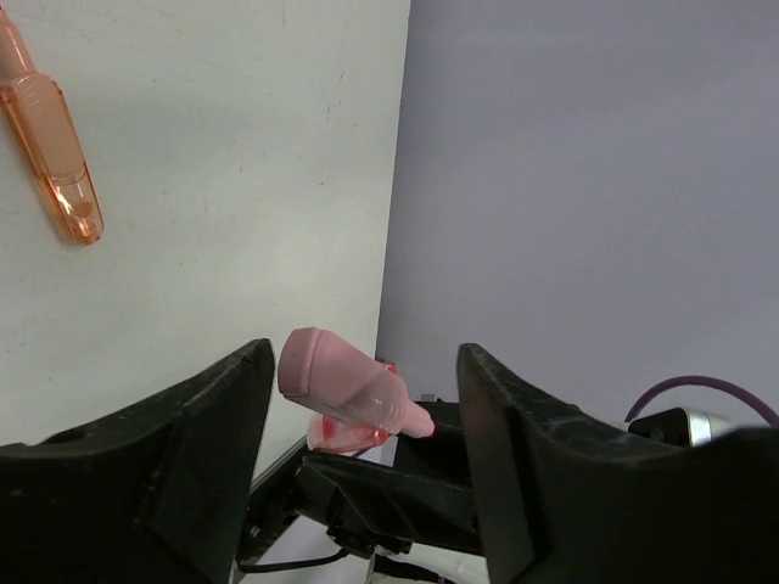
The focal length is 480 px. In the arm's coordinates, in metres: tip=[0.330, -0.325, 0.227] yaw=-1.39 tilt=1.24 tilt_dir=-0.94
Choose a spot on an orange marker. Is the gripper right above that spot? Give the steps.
Orange marker: at (33, 104)
Spot straight below the gripper: (363, 350)
Error right in the picture ~ 0.046 m (measured parallel to the ground, though from here the point appears left of the landing spot)
Error up in the picture ~ 0.064 m
Picture right, in the arm's axes = (cos(yaw), sin(yaw)) = (cos(-1.39), sin(-1.39)) = (0.180, -0.984)
Picture up, in the arm's axes = (-sin(yaw), cos(yaw)) = (0.984, 0.180)
Move = error right * picture right + error up * picture up = 0.046 * (0.180, -0.984) + 0.064 * (0.984, 0.180) = (0.071, -0.034) m
Target = tip + move = (0.330, -0.325) + (0.071, -0.034) = (0.401, -0.359) m
Length of the move = sqrt(0.071**2 + (-0.034)**2) = 0.079 m
Lined up (within 0.02 m)? 0.079 >= 0.02, so no
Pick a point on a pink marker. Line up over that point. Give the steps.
Pink marker: at (329, 376)
Spot straight below the gripper: (363, 350)
Error right in the picture ~ -0.022 m
Error up in the picture ~ 0.005 m (measured parallel to the ground, though from here the point appears below the landing spot)
Picture right, in the arm's axes = (cos(yaw), sin(yaw)) = (cos(-1.39), sin(-1.39)) = (0.180, -0.984)
Picture up, in the arm's axes = (-sin(yaw), cos(yaw)) = (0.984, 0.180)
Move = error right * picture right + error up * picture up = -0.022 * (0.180, -0.984) + 0.005 * (0.984, 0.180) = (0.001, 0.023) m
Target = tip + move = (0.330, -0.325) + (0.001, 0.023) = (0.331, -0.302) m
Length of the move = sqrt(0.001**2 + 0.023**2) = 0.023 m
Already lined up (within 0.02 m)? 0.023 >= 0.02, so no
